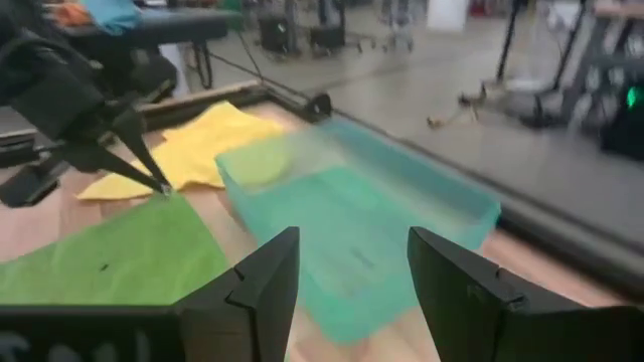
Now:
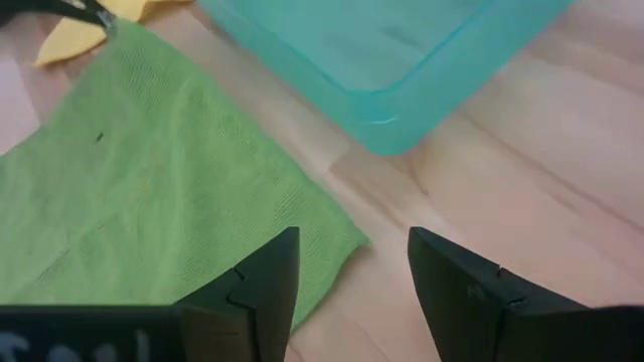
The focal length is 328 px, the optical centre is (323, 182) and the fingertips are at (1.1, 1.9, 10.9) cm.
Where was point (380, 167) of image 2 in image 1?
[332, 351]
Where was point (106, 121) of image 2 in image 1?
[116, 255]
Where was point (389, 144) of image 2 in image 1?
[343, 332]
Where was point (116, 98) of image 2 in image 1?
[137, 241]
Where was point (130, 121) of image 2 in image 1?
[139, 261]
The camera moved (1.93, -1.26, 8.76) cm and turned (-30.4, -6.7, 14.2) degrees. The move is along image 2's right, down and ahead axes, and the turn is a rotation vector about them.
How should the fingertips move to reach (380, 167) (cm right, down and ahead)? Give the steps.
Same point in image 1: (332, 351)
Lens distortion: small, but the point shifts too little to triangulate reliably
Estimated depth: about 18.5 cm
Right of the camera = (x - centre x) * depth / focal length = (380 - 323) * 18.5 / 328 = 3.2 cm
Down from the camera = (y - centre y) * depth / focal length = (167 - 182) * 18.5 / 328 = -0.8 cm
From the fingertips = (right, down, depth) - fingertips = (3.2, -0.8, 18.5) - (1.1, 1.9, 10.9) = (2.1, -2.7, 7.6) cm
Between the fingers? no
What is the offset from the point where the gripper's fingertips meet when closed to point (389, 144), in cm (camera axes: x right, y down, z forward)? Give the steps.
Same point in image 1: (343, 332)
Lens distortion: small
Without the rotation = (343, 332) rotated by (30.4, 6.7, -14.2) degrees = (392, 138)
Disparity in y = 138 - 144 = -6 px, too small to triangulate
Estimated depth: about 17.6 cm
Right of the camera = (x - centre x) * depth / focal length = (389 - 323) * 17.6 / 328 = 3.5 cm
Down from the camera = (y - centre y) * depth / focal length = (144 - 182) * 17.6 / 328 = -2.0 cm
From the fingertips = (right, down, depth) - fingertips = (3.5, -2.0, 17.6) - (1.1, 1.9, 10.9) = (2.4, -3.9, 6.7) cm
Between the fingers? no
